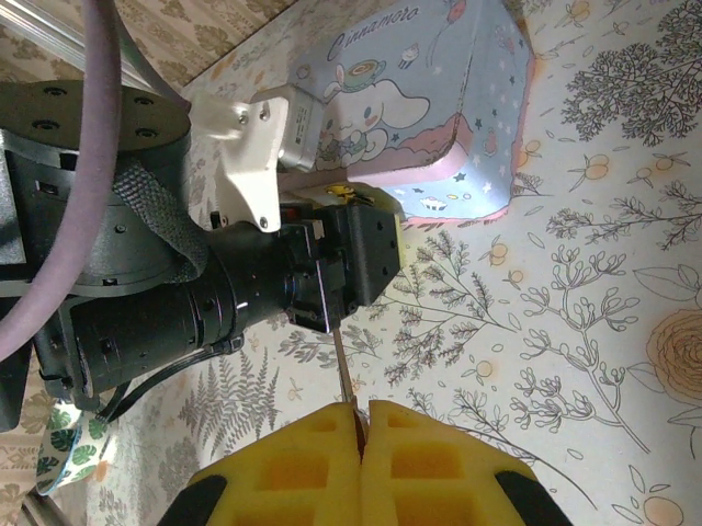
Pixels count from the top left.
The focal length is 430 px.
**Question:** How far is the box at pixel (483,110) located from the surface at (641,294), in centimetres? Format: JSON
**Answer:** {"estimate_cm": 11.9}

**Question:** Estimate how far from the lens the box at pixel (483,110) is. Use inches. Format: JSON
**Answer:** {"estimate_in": 8.8}

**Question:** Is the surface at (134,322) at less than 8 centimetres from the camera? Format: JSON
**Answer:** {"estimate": false}

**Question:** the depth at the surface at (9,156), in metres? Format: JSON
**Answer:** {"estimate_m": 0.124}

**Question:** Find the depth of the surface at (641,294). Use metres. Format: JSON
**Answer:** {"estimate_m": 0.197}

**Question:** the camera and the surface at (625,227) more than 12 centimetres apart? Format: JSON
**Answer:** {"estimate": true}

